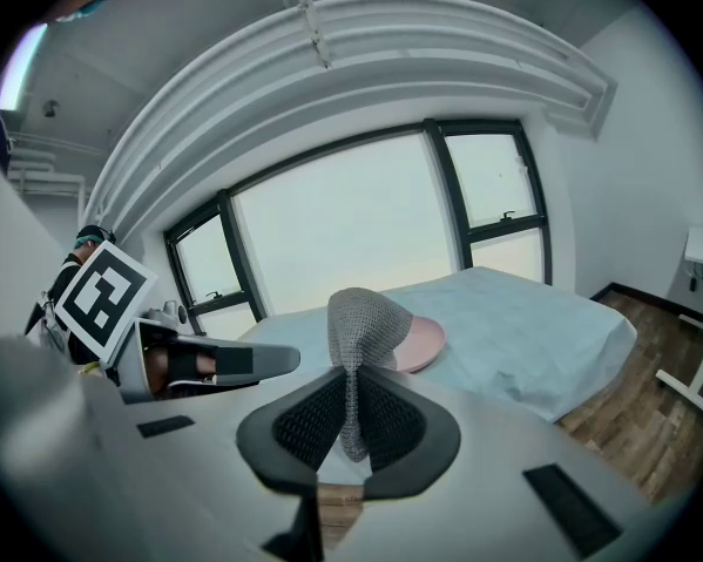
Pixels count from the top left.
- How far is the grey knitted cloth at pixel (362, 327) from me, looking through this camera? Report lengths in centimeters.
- Roughly 11.4 centimeters from the viewpoint.
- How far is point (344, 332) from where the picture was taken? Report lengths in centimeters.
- Roughly 11.4 centimeters.
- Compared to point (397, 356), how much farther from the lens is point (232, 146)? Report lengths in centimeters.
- By about 44.8 centimeters.
